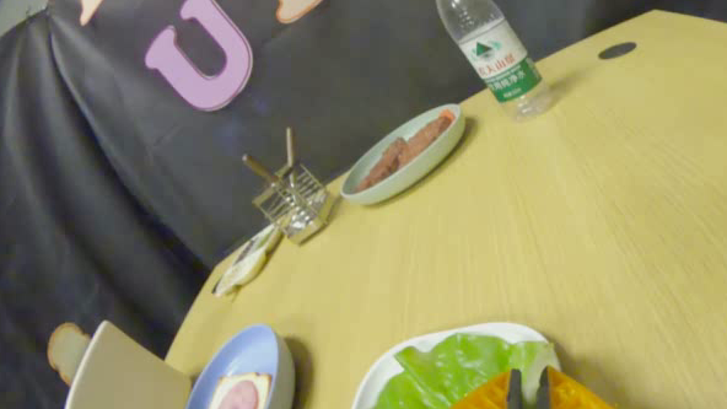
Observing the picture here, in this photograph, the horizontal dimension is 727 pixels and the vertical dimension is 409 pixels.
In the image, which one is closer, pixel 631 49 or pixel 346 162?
pixel 631 49

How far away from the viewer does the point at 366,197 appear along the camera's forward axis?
1.737 feet

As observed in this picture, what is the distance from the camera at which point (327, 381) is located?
0.31 m

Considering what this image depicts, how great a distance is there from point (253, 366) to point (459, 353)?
307 mm

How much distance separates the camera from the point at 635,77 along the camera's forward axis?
0.35m

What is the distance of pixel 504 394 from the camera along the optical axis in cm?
11.6

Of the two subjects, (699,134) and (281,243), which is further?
(281,243)

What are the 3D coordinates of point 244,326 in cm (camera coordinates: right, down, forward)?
(-18.7, 18.9, 54.8)

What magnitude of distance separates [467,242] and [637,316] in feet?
0.58

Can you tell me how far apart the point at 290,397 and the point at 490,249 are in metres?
0.22

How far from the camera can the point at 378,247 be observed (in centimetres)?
43.8

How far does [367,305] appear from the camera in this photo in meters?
0.36

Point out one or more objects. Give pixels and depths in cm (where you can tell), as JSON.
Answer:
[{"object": "clear plastic water bottle", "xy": [488, 44]}, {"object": "small wire rack", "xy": [295, 194]}, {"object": "white tray", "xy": [380, 377]}, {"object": "beige boxy toaster", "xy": [127, 403]}, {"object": "pale green oval dish", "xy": [410, 155]}, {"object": "light wooden table", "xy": [723, 254], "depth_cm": 13.5}]

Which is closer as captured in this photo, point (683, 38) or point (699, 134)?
point (699, 134)

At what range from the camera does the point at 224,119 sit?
969 mm

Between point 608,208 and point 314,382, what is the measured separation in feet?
0.95

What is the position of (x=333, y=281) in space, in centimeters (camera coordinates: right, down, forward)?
(-3.8, 9.7, 45.0)

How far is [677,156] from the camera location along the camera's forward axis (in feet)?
0.70
